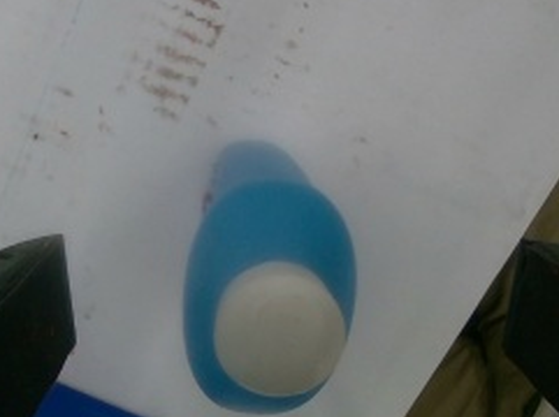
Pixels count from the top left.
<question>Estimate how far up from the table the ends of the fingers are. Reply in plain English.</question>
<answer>The drop is 19 centimetres.</answer>
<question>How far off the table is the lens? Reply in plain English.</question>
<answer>It's 30 centimetres up.</answer>
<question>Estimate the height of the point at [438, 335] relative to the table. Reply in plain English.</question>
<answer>It's 0 centimetres up.</answer>
